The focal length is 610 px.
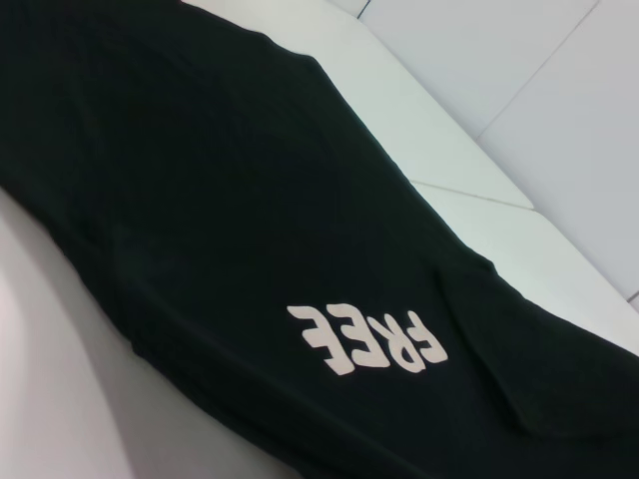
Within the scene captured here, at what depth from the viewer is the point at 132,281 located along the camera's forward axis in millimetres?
324

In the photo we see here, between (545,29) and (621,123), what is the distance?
215 mm

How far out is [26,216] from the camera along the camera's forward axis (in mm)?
337

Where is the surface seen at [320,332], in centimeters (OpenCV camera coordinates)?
(0.5, 5.9, 39.8)

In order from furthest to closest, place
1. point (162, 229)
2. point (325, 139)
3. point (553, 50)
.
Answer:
1. point (553, 50)
2. point (325, 139)
3. point (162, 229)

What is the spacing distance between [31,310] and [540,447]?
0.364 metres

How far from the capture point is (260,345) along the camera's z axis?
1.160ft

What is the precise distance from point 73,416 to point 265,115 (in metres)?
0.385

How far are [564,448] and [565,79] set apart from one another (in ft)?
2.480

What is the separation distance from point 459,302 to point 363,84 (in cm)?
50.6

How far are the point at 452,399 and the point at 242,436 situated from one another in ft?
0.591

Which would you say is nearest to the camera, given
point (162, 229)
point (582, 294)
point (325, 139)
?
point (162, 229)

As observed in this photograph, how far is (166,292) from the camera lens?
33.6cm

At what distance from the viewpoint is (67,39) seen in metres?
0.473

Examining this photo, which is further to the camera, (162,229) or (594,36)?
(594,36)

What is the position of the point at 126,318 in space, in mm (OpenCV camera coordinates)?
(-96, 39, 314)

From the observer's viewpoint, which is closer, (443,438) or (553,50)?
(443,438)

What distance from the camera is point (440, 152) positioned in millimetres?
932

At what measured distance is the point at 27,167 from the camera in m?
0.347

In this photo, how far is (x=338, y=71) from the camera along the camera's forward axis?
36.10 inches

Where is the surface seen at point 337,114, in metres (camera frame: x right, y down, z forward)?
(0.030, -0.153, 0.720)

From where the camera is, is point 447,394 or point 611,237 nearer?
point 447,394

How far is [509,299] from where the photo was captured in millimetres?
609
